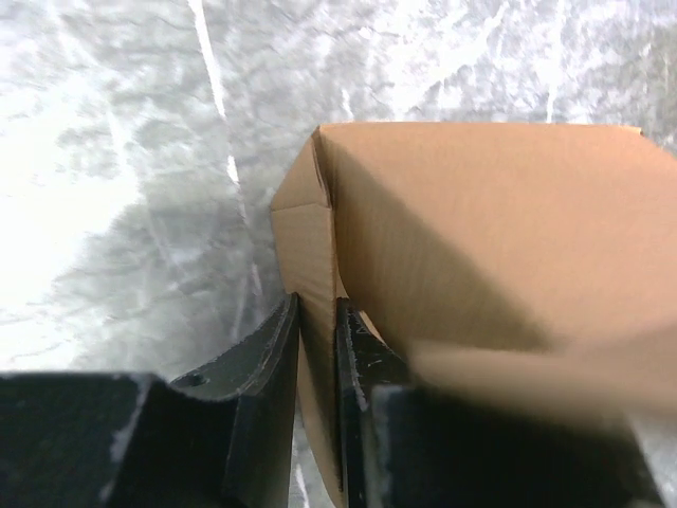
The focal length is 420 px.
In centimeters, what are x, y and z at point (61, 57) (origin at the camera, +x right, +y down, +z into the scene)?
(-8.5, -6.2, 12.7)

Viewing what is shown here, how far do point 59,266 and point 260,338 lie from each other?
75 millimetres

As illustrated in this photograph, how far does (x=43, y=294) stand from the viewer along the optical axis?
0.126 metres

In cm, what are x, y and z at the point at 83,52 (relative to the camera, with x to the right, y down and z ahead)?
(-8.0, -6.4, 12.9)

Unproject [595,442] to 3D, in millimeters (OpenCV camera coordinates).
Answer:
(19, 14, 31)

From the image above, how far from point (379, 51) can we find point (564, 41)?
0.440ft

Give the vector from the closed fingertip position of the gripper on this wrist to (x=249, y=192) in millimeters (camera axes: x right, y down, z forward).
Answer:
(-27, -42, 6)

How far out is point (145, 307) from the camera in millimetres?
140

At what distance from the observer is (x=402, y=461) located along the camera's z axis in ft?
0.098

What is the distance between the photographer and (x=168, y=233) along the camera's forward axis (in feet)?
0.468

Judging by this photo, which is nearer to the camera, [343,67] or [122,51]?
[122,51]

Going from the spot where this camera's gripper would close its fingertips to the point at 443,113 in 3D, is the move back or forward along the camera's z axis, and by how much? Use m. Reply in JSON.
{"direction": "forward", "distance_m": 0.049}

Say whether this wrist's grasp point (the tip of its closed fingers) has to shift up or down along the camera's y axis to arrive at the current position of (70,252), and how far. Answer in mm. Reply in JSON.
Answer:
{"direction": "up", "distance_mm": 19}

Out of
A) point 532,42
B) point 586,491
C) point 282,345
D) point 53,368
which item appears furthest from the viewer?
point 532,42

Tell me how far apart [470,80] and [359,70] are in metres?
0.065

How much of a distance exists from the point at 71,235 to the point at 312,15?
0.122 meters

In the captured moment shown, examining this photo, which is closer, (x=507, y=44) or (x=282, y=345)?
(x=282, y=345)

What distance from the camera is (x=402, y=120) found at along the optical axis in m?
0.188

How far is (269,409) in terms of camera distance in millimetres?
74

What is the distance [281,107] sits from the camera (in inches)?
6.31

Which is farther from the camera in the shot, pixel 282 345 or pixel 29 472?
pixel 282 345

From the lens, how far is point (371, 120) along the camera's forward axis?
18.0cm

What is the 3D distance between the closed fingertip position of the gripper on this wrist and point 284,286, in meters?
0.019

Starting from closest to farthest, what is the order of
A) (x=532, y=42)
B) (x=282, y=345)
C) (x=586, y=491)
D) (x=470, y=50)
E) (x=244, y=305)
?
1. (x=586, y=491)
2. (x=282, y=345)
3. (x=244, y=305)
4. (x=470, y=50)
5. (x=532, y=42)

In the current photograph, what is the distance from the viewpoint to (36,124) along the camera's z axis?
0.124 meters

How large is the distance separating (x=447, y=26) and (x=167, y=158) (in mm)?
147

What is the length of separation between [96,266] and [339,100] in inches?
4.37
